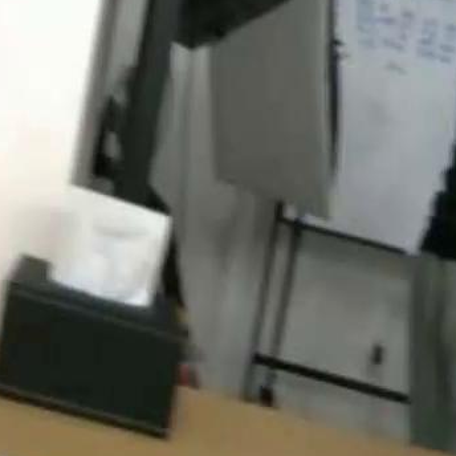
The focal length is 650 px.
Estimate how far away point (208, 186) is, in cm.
311.4
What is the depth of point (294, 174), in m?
1.974
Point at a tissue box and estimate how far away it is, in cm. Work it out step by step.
Pixel: (78, 353)
Opposite edges: (1, 322), (178, 368)
Size in the image = √((178 - 1)² + (368 - 322)²) = 183 px
Actual size ≈ 19.3 cm
Depth = focal length · actual size / size in the image = 650 · 19.3 / 183 = 68.6 cm
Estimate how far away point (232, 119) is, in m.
2.144
